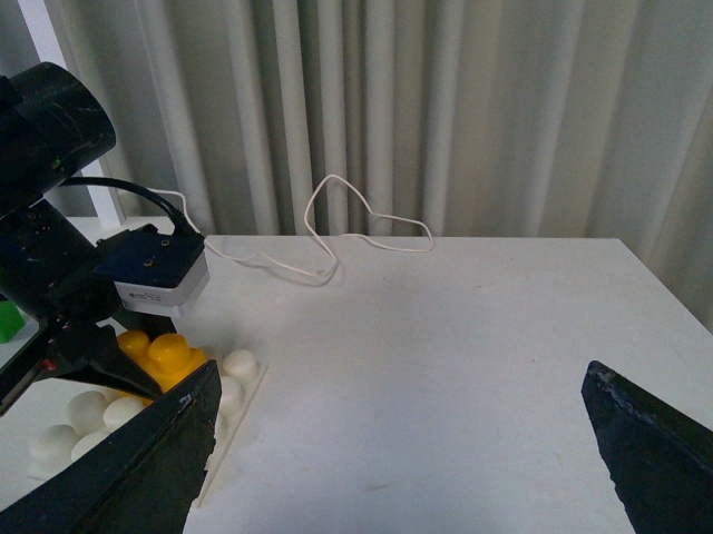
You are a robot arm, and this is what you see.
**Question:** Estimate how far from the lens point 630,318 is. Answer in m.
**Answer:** 0.436 m.

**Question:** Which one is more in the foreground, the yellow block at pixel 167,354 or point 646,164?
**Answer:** The yellow block at pixel 167,354.

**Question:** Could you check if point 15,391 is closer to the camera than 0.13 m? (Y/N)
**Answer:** N.

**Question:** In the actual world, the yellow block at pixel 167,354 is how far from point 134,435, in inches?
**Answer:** 9.6 in.

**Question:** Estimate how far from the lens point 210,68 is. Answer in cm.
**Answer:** 54.4 cm.

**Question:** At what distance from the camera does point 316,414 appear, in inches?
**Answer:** 13.3 in.

